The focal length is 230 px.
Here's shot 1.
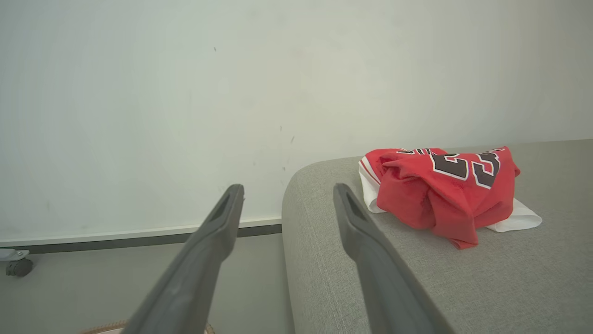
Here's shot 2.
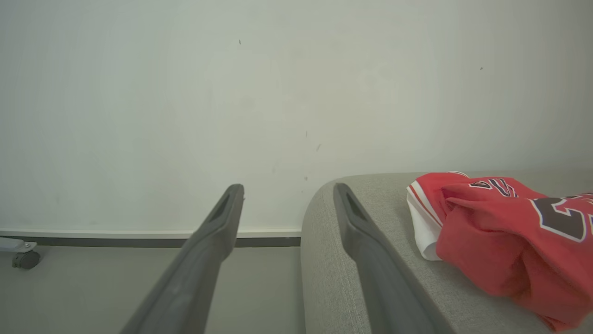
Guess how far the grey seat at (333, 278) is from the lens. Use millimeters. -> 290
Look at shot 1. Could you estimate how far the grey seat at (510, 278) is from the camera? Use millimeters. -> 226
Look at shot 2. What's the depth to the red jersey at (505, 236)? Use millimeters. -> 173
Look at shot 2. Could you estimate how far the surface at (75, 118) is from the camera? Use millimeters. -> 543
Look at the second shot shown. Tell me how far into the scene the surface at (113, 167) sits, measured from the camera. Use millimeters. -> 607
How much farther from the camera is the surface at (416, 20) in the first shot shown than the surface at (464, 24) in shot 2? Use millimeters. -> 93
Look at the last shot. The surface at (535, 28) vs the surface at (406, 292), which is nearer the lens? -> surface at (406, 292)
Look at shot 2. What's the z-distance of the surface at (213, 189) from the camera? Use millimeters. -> 639
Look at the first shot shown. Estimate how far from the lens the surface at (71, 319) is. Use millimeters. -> 547
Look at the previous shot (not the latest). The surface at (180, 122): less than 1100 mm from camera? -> Yes
